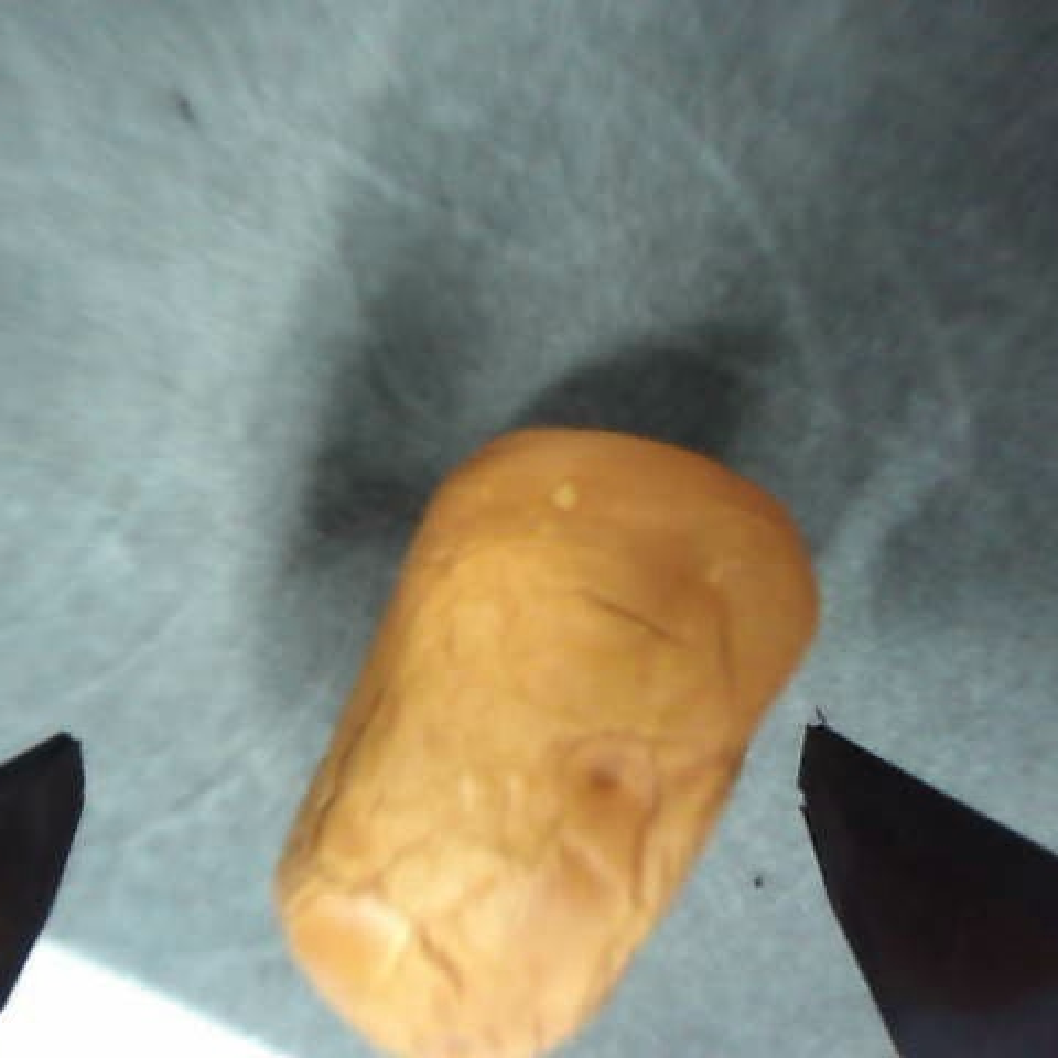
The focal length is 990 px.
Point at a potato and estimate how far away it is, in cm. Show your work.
Position in the image: (554, 748)
Edges: (367, 661), (705, 838)
Span in pixels = √((705 - 367)² + (838 - 661)²) = 382 px
Real span ≈ 4.3 cm
Distance from the camera = focal length · real span / span in pixels = 990 · 4.3 / 382 = 11.1 cm
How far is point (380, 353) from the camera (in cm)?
14.9
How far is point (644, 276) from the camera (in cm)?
14.2
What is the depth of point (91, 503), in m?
0.161
